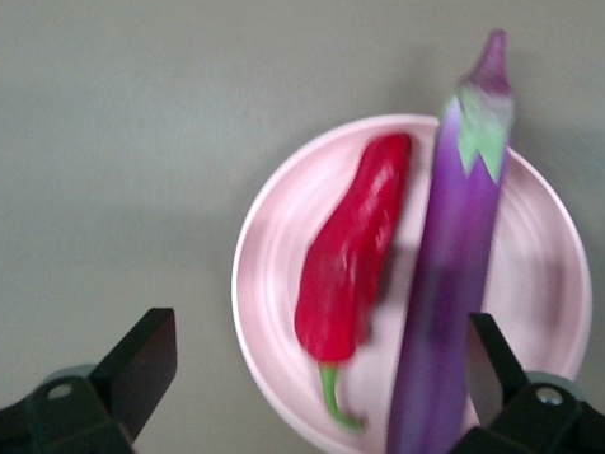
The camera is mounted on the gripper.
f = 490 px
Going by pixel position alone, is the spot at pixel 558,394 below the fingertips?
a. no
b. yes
b
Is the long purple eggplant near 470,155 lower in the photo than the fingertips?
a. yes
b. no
b
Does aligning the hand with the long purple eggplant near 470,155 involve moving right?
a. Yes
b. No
a
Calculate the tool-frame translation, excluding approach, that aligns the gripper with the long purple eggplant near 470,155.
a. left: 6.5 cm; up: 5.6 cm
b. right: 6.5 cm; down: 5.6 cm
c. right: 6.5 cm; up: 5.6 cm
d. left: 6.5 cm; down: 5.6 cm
c
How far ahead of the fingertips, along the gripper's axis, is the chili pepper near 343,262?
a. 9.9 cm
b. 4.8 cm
a
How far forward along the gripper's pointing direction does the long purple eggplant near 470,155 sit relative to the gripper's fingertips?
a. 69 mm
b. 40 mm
a
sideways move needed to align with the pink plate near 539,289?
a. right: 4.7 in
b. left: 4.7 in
a
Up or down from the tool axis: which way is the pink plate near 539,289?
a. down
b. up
a
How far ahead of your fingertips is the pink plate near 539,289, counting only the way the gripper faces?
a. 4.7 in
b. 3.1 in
a
